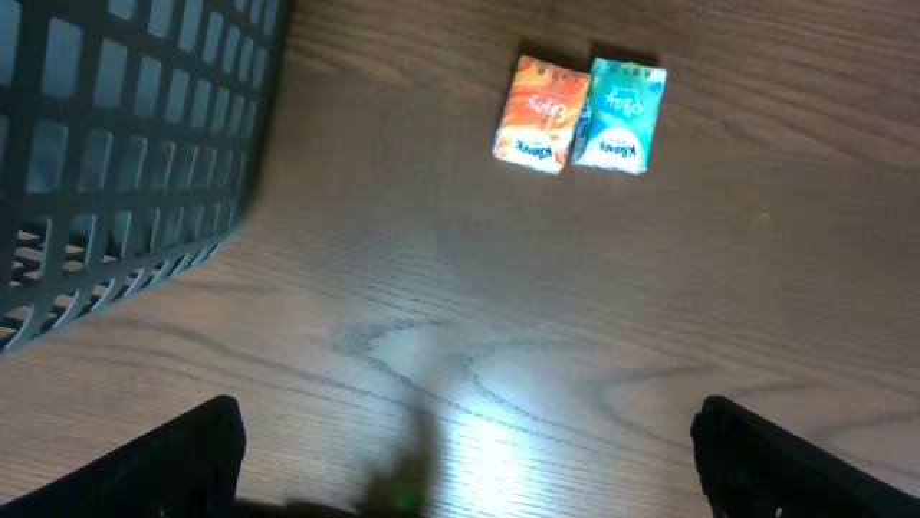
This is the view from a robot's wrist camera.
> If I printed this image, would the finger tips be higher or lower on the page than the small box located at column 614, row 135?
Lower
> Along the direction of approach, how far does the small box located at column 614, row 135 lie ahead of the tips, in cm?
26.1
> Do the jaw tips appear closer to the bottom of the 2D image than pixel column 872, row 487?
No
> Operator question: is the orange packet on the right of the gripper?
Yes
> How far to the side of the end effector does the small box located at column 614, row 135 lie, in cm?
right 10.5
